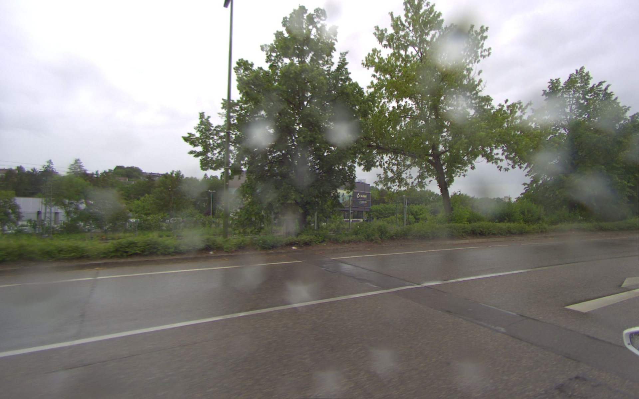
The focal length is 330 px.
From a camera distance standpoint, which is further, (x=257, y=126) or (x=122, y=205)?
(x=122, y=205)

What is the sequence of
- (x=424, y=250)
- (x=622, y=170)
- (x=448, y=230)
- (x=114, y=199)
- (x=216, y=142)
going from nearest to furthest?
1. (x=424, y=250)
2. (x=216, y=142)
3. (x=448, y=230)
4. (x=622, y=170)
5. (x=114, y=199)

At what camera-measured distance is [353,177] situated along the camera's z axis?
46.4ft

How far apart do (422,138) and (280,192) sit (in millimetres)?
6567

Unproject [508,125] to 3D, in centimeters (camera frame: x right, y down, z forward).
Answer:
(820, -322, 1441)

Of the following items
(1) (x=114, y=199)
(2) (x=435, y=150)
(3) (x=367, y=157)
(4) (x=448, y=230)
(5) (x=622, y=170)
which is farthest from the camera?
(1) (x=114, y=199)

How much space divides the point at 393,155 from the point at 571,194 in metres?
15.3

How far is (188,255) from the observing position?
8.12m

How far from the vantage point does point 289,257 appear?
8.44m

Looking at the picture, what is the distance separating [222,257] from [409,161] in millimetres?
11958

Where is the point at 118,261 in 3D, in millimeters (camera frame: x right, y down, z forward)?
(-4544, 1274, 7317)

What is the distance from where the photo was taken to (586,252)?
10.2 metres

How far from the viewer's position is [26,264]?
21.4 ft

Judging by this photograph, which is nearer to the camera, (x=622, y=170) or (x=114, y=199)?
(x=622, y=170)

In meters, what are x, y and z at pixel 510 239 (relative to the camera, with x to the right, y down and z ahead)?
(7.53, 1.45, 13.10)

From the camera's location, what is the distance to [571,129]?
739 inches

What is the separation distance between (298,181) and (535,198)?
17.0m

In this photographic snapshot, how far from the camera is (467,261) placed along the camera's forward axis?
8239 millimetres

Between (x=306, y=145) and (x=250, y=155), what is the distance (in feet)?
7.41

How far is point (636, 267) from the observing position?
7735 millimetres

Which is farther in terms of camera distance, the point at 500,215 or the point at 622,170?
the point at 622,170

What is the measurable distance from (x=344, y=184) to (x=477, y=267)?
7877mm

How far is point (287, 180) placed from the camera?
38.6ft
